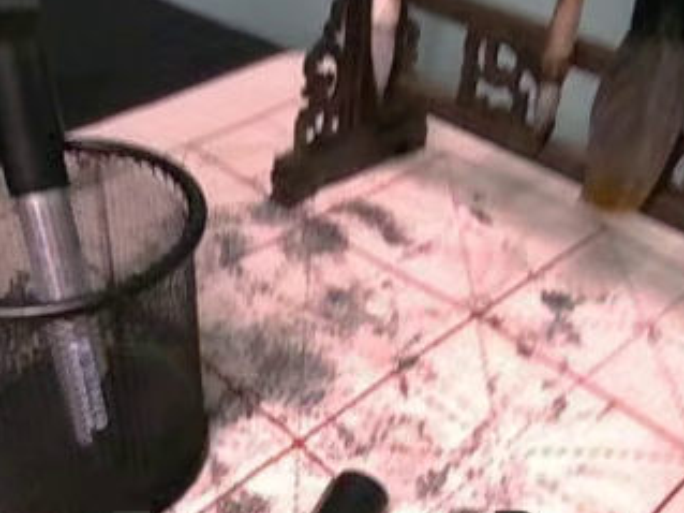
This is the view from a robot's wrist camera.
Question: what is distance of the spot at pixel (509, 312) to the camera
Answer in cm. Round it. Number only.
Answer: 36

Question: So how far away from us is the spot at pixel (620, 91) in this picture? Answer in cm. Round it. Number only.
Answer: 29

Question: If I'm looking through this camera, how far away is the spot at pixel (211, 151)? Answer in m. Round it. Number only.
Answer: 0.46

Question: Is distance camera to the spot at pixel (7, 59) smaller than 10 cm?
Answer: No.

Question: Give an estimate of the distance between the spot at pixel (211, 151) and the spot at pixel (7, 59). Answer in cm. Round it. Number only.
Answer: 22

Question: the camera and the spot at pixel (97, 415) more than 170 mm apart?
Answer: Yes.

